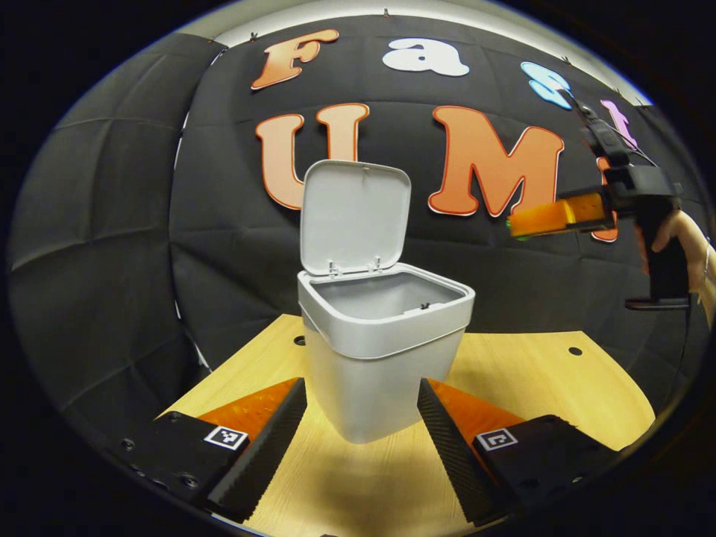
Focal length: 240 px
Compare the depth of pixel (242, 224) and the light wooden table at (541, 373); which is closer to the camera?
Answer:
That's the light wooden table at (541, 373).
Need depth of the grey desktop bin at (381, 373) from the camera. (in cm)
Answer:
About 25.9 centimeters from the camera.
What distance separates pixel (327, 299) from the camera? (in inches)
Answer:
Its depth is about 16.1 inches.
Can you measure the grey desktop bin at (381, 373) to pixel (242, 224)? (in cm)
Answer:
Best guess: 60.5 centimeters.
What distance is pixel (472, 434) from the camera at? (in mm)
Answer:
Looks like 69 millimeters.
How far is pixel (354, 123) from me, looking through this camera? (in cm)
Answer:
Pixel (354, 123) sits about 48.5 centimeters away.
